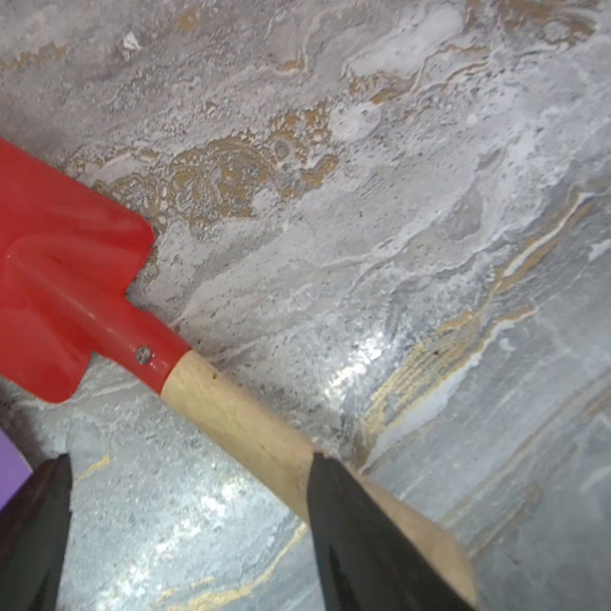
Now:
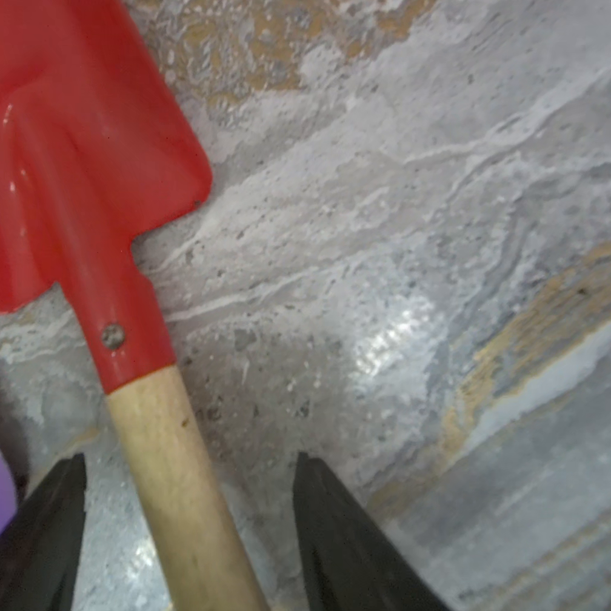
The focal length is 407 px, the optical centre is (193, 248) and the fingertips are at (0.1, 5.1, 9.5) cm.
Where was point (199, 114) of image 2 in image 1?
[184, 231]
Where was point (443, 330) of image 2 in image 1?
[350, 380]
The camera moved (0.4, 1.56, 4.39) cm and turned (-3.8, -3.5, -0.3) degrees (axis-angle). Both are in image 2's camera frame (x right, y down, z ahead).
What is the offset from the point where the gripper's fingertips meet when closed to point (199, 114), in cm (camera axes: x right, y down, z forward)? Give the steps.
Match in image 1: (184, 231)
Lens distortion: small, but non-square pixels can throw off triangulation
Depth ≈ 10.0 cm
Right of the camera ≈ 0.1 cm
Down from the camera ≈ -3.1 cm
Offset = (right, down, depth) − fingertips = (0.1, -3.1, 10.0) − (0.1, 5.1, 9.5) = (0.0, -8.2, 0.5) cm
If I closed now, would that point be between the fingertips? no
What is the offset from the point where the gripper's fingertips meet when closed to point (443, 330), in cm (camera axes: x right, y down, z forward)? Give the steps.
Match in image 1: (350, 380)
Lens distortion: small
With the camera's turn undone = (350, 380) rotated by (3.8, 3.5, 0.3) degrees = (375, 355)
Disparity in x = 375 − 443 = -68 px
Pixels from centre = 375 − 193 = 182 px
Depth = (focal length × move right − pixels from centre × move ahead) ÷ disparity = (407 × 0.4 − 182 × 4.39) ÷ (-68) = (162.8 − 798.98) ÷ (-68) = -636.18 ÷ (-68) = 9.4 cm
Right of the camera = (x − centre x) × depth ÷ focal length = (443 − 193) × 9.4 ÷ 407 = 5.8 cm
Down from the camera = (y − centre y) × depth ÷ focal length = (330 − 248) × 9.4 ÷ 407 = 1.9 cm
Offset = (right, down, depth) − fingertips = (5.8, 1.9, 9.4) − (0.1, 5.1, 9.5) = (5.7, -3.2, -0.1) cm
If I closed now, would that point be between the fingertips? no
